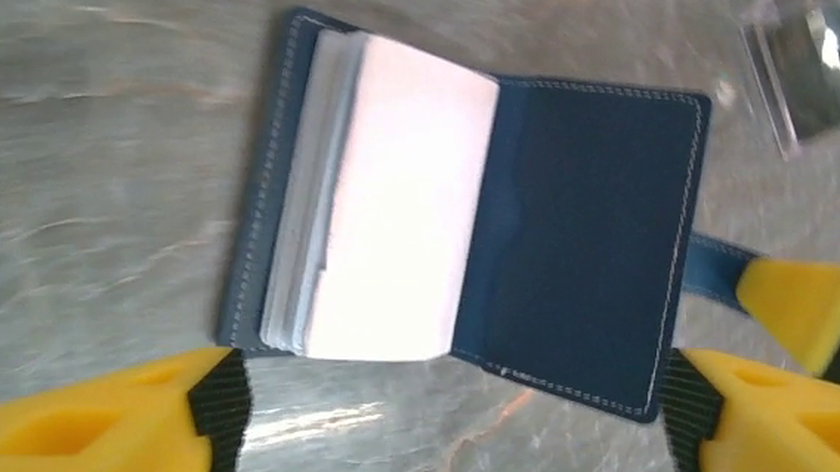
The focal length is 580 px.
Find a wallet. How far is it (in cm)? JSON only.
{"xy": [577, 262], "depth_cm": 18.4}
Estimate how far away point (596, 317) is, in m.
0.176
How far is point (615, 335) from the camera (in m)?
0.172
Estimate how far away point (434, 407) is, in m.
0.220
